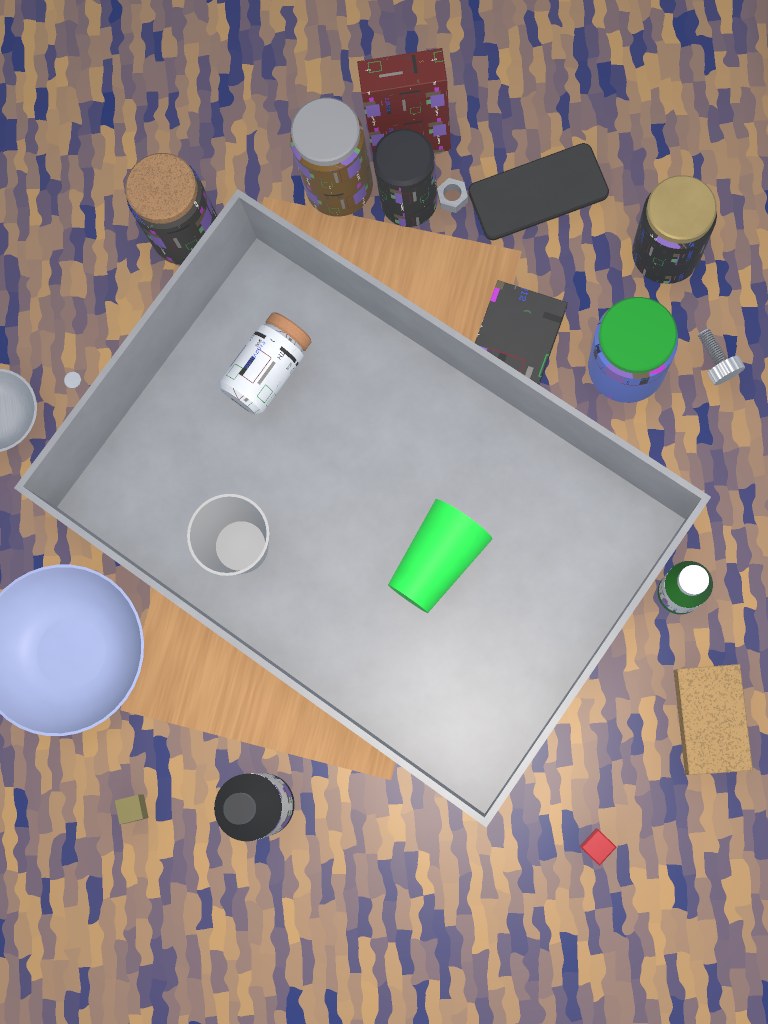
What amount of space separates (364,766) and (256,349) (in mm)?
470

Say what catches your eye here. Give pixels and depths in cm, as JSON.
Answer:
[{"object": "jar", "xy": [332, 156], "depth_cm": 146.2}, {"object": "cube", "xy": [598, 846], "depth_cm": 143.2}]

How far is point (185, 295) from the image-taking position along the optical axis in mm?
1525

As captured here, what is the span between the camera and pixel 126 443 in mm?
1573

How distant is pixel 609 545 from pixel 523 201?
0.409 meters

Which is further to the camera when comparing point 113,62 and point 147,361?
point 113,62

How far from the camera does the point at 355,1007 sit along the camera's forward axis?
1.446 m

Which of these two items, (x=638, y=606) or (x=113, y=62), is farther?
(x=113, y=62)

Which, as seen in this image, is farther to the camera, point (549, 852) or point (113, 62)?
point (113, 62)

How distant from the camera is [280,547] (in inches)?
60.55

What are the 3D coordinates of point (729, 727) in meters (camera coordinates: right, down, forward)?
(0.360, 0.224, 1.439)

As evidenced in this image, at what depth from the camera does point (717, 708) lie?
144.4 cm

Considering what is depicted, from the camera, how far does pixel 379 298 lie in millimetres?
1498

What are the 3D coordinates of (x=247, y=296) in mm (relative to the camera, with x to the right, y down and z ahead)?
(-157, -249, 1595)

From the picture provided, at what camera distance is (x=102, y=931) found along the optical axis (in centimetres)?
147.9

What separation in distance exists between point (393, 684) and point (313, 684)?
0.287 feet

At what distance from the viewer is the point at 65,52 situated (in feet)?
5.486

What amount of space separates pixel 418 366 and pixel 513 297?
0.132 meters
